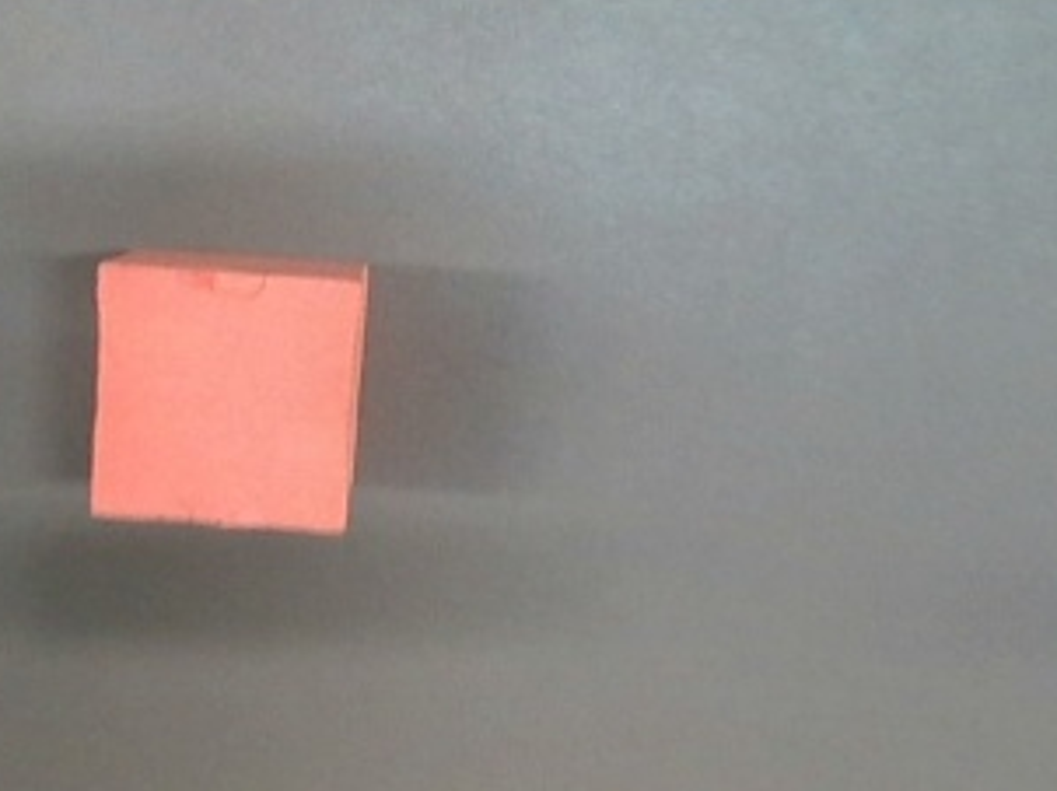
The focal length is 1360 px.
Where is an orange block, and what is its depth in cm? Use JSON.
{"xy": [229, 351], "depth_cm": 32.0}
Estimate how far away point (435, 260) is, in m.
0.364
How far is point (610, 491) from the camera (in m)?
0.381
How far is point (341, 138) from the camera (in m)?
0.355
